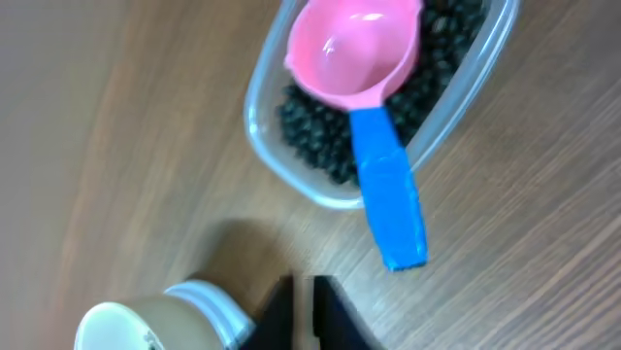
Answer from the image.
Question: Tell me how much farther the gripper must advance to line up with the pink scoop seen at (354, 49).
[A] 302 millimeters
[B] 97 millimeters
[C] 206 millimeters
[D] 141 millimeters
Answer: [D] 141 millimeters

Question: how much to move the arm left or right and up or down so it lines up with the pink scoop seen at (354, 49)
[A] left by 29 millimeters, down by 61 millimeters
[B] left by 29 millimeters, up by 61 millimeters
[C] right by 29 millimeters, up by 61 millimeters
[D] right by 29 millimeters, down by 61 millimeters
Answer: [C] right by 29 millimeters, up by 61 millimeters

